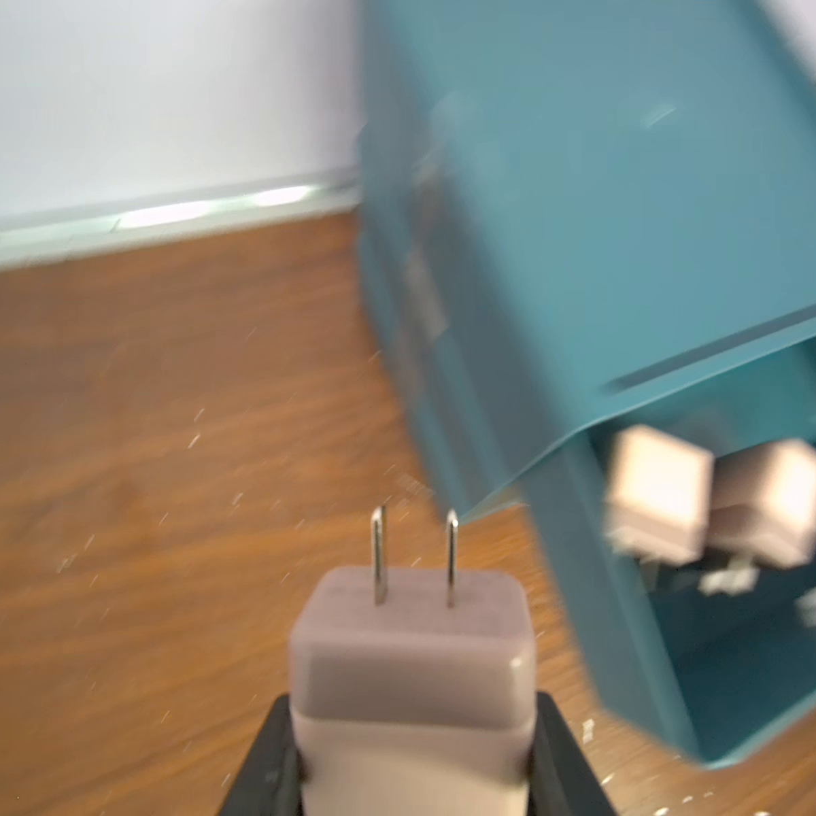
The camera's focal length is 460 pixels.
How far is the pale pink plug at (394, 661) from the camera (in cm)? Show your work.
Real size ≈ 3.6 cm
Edge pixels: (289, 661), (536, 661)
Size in the image = 536 - 289 = 247 px
Depth = focal length * real size / size in the image = 460 * 3.6 / 247 = 6.7 cm
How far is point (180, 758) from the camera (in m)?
0.29
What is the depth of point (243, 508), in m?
0.34
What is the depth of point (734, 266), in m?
0.17
